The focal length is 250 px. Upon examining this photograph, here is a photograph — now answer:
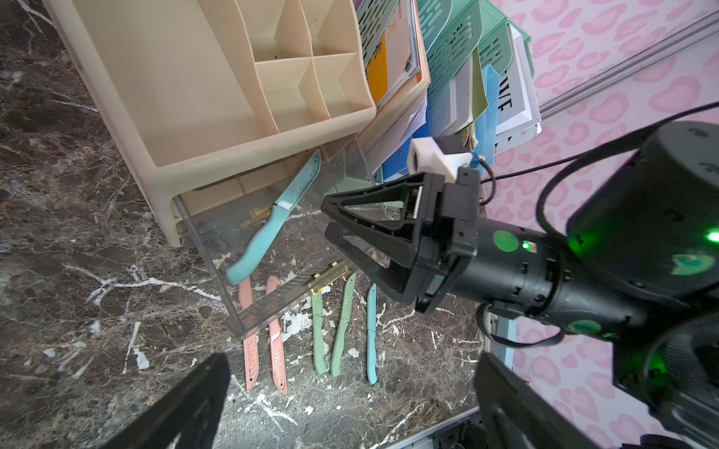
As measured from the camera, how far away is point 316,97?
0.765 feet

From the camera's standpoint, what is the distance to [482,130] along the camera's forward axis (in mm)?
400

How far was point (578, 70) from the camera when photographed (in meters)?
0.628

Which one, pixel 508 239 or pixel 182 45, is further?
pixel 182 45

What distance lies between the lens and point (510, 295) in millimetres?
152

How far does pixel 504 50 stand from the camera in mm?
447

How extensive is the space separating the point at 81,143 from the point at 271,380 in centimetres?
39.9

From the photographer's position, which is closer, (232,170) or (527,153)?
(232,170)

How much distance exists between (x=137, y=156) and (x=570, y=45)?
32.12 inches

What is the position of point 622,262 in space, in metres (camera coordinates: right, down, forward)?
(0.133, 0.018, 0.123)

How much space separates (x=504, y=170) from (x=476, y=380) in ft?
3.059

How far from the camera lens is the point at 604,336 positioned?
148 mm

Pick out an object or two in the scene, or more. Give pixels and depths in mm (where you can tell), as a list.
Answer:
- teal knife [272, 229]: 257 mm
- clear drawer [280, 304]
- beige organizer [175, 97]: 183 mm

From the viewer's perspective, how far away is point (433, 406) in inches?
21.22

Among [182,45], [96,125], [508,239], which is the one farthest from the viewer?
[96,125]

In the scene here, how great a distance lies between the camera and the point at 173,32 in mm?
190

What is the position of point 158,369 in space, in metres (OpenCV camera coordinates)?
(-0.246, 0.174, 0.320)

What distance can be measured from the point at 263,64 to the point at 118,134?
0.103m
